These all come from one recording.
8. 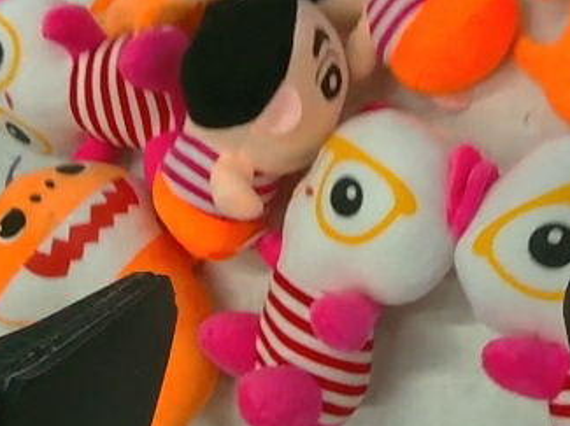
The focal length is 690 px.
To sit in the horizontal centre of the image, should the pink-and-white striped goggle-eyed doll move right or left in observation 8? left
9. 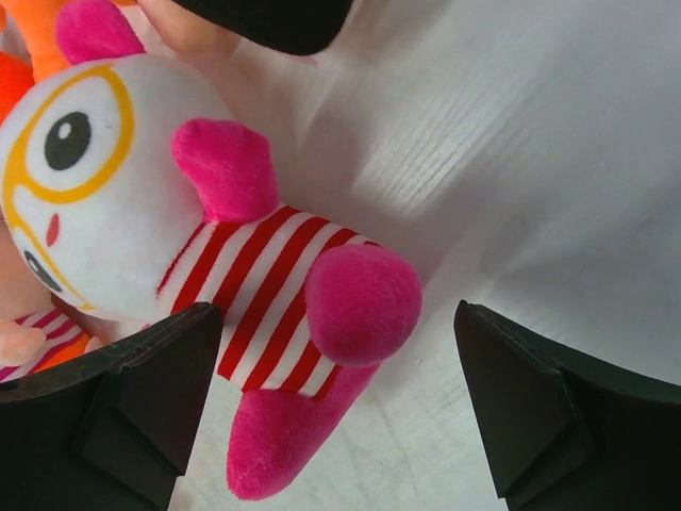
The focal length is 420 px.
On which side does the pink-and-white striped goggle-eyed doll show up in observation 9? left
